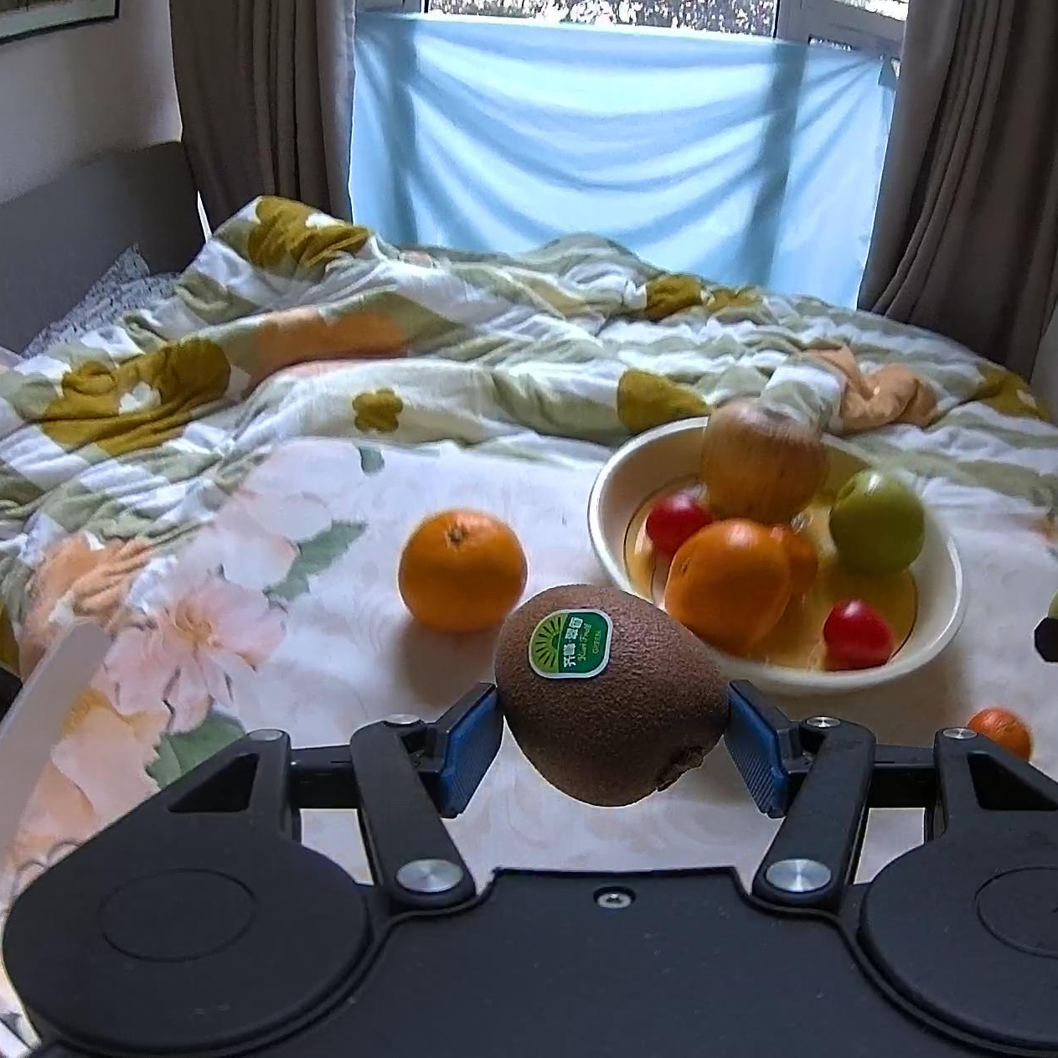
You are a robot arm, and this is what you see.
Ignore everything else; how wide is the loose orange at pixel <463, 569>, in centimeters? 5.7
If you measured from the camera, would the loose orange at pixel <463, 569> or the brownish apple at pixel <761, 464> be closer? loose orange
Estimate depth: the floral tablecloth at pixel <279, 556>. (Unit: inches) 12.1
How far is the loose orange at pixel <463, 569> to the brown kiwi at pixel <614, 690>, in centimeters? 14.9
